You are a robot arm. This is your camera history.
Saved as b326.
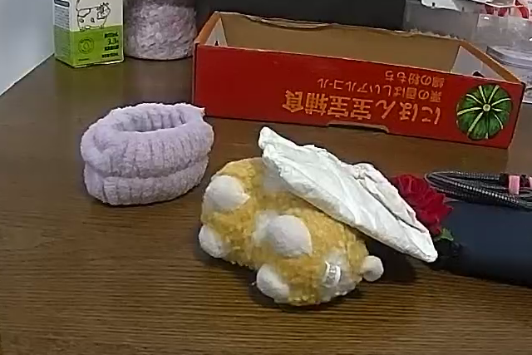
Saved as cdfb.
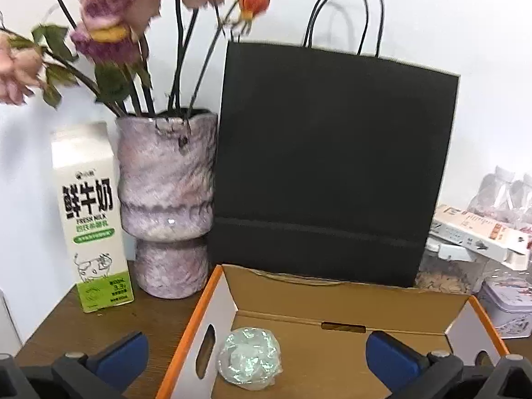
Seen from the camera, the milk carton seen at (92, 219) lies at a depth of 36.3 cm.
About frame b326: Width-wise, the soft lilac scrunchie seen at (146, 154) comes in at 9.1 cm.
